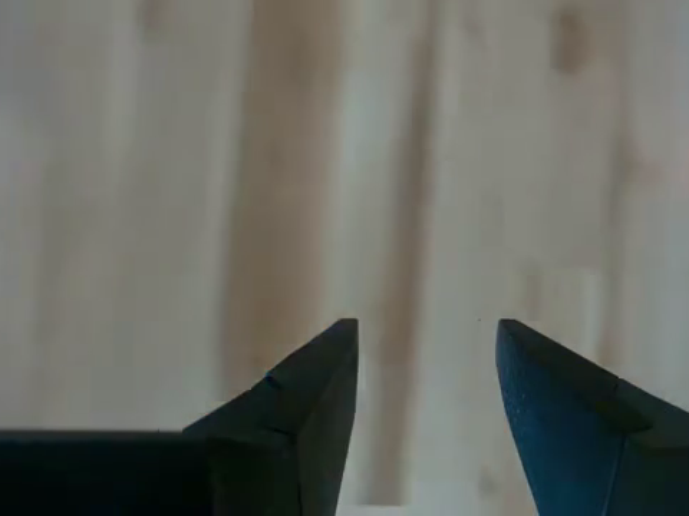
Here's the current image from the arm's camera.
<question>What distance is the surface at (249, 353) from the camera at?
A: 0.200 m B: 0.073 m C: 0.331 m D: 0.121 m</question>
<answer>A</answer>
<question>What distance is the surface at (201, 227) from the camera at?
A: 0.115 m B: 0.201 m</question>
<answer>B</answer>
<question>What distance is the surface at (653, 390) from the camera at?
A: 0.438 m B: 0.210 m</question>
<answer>B</answer>
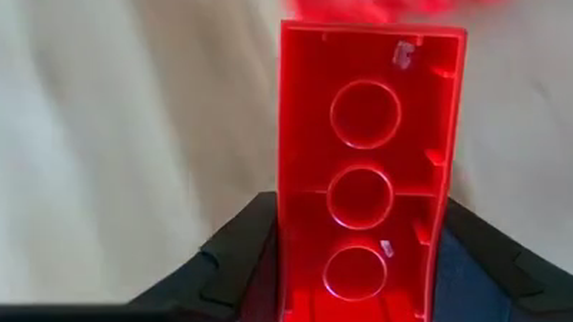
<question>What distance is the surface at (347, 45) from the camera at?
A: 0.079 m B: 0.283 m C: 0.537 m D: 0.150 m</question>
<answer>A</answer>
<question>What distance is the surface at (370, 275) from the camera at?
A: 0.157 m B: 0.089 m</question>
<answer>B</answer>
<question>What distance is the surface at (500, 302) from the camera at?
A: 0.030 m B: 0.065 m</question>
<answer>B</answer>
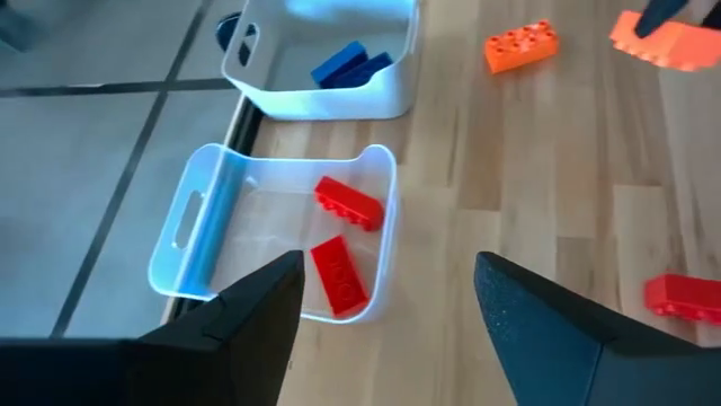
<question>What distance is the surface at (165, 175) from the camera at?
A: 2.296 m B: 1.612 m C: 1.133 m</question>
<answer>B</answer>
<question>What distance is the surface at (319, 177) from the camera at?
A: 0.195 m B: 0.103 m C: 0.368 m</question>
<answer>C</answer>
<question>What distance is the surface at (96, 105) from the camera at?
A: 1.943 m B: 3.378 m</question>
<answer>A</answer>
